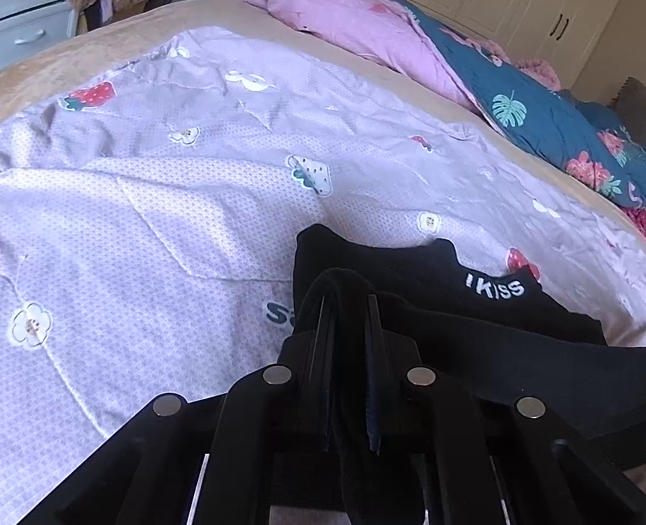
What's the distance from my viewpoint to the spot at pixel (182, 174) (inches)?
11.5 in
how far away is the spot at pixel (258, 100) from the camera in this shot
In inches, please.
17.6 in
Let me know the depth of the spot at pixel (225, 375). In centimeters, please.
20.6 cm
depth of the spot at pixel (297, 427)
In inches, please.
2.7 in
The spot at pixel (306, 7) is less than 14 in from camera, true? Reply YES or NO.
NO
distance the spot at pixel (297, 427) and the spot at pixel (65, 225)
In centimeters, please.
25.3 cm
